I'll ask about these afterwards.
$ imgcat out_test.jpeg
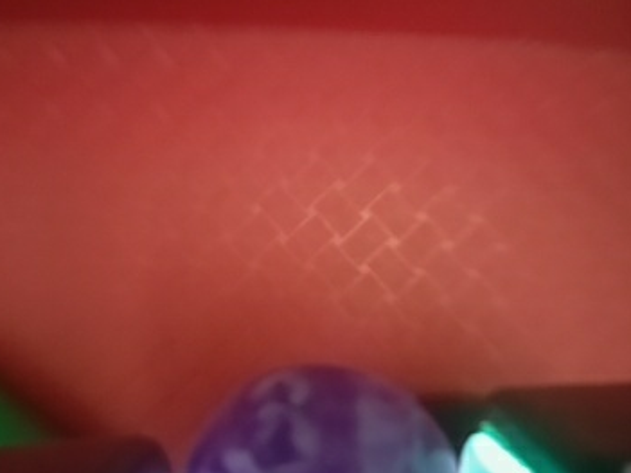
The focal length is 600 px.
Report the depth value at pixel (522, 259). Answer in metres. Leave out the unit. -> 0.125
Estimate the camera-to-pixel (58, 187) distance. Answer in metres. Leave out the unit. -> 0.124
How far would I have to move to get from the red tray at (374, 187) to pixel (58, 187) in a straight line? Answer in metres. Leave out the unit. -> 0.066
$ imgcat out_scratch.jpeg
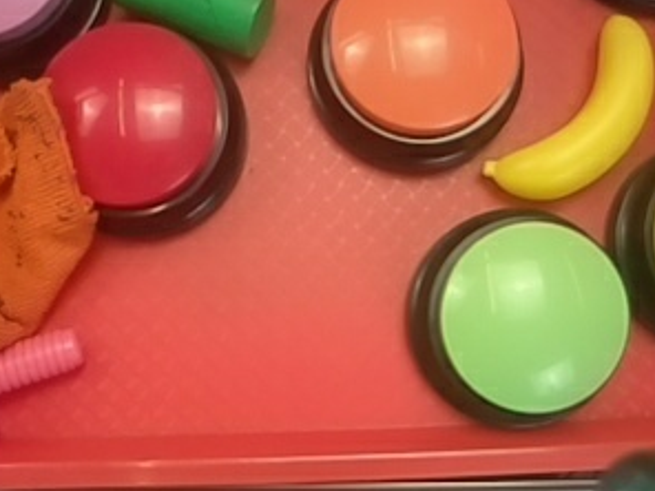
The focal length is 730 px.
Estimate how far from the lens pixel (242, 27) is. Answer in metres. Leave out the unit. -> 0.291
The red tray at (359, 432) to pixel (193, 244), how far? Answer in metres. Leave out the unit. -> 0.102
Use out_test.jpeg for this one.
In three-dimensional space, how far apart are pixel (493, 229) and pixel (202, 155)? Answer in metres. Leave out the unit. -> 0.063
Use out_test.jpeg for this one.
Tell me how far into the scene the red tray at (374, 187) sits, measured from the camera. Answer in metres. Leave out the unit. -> 0.125
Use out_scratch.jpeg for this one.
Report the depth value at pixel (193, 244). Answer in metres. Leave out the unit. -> 0.301
